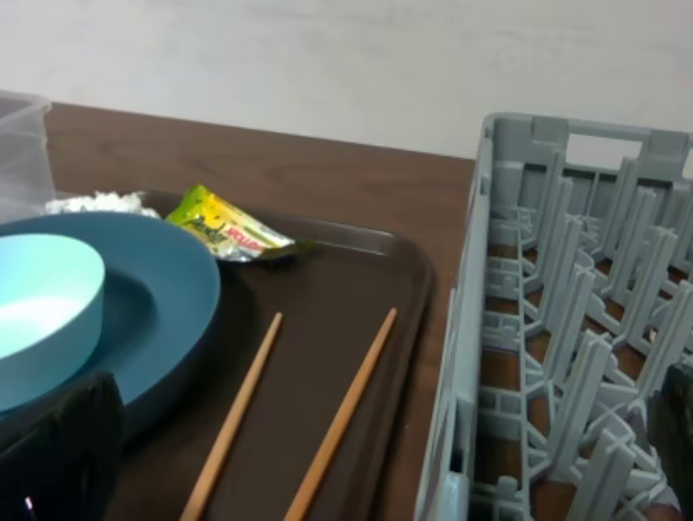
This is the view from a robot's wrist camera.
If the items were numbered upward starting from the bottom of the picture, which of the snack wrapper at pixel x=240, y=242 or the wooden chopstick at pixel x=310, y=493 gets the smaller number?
the wooden chopstick
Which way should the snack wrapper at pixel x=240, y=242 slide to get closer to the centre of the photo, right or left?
right
